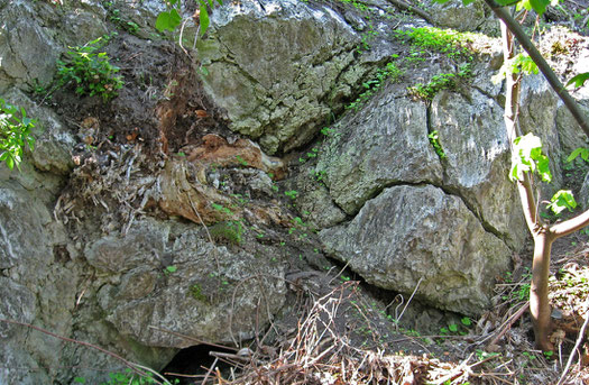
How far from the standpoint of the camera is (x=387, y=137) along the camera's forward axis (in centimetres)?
476

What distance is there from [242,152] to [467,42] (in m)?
3.13

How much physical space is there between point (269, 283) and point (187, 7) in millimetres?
3391

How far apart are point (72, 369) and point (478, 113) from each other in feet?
15.4

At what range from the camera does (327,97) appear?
5.42m

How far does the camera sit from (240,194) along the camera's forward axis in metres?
4.64

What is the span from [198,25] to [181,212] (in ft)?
7.73

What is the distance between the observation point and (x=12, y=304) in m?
3.26

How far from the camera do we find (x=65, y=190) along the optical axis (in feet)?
12.3

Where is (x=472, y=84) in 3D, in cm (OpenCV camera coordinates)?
(207, -125, 511)

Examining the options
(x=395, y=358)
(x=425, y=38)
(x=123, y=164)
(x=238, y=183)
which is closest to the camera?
(x=395, y=358)

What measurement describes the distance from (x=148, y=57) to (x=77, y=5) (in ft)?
2.96

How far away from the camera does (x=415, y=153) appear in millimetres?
4601

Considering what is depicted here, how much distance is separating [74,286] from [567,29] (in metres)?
7.38

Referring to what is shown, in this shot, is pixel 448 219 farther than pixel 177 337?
Yes

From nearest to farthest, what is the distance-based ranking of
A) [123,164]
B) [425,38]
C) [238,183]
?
1. [123,164]
2. [238,183]
3. [425,38]

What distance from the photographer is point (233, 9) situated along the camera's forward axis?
5147 mm

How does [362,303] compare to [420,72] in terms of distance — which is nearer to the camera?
[362,303]

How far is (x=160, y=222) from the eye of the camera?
3.97 m

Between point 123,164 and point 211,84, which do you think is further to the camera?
point 211,84

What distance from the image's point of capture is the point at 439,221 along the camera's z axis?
14.1 feet

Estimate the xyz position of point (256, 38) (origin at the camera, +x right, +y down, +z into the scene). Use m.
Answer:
(-0.45, -1.82, 5.18)

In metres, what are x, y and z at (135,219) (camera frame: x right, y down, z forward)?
(-1.41, 0.24, 3.83)
